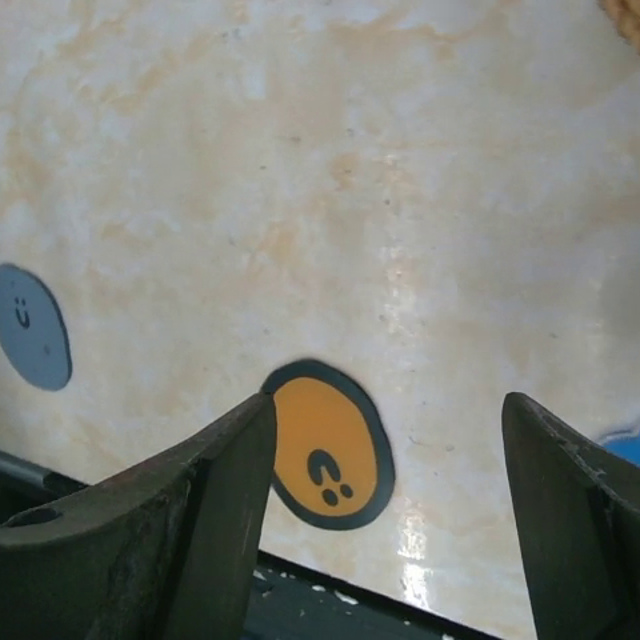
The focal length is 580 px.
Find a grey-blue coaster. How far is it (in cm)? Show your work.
Location: (24, 314)
Edge pixels: (7, 265), (53, 390)
Span in the image = √((53 - 7)² + (390 - 265)²) = 133 px
True span ≈ 8.6 cm
Depth = focal length · true span / span in the image = 580 · 8.6 / 133 = 37.5 cm
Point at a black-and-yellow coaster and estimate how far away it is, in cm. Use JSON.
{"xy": [335, 472], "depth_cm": 28.0}
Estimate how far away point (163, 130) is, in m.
0.27
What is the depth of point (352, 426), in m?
0.27
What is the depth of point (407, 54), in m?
0.21
